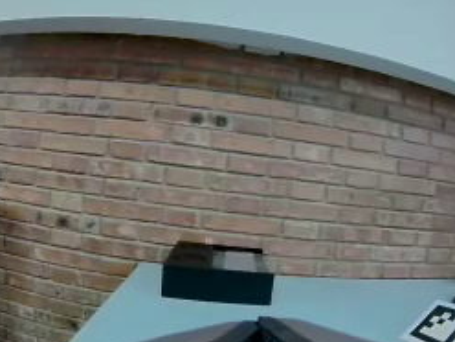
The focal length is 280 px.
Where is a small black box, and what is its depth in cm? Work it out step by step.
Location: (197, 273)
Edges: (164, 268), (272, 278)
Size in pixels = sqrt((272 - 164)^2 + (278 - 268)^2) = 108 px
Physical size ≈ 23.6 cm
Depth = focal length * physical size / size in pixels = 280 * 23.6 / 108 = 61.2 cm
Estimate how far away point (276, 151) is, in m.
0.796
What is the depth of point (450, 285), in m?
0.806
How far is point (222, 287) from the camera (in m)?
0.582
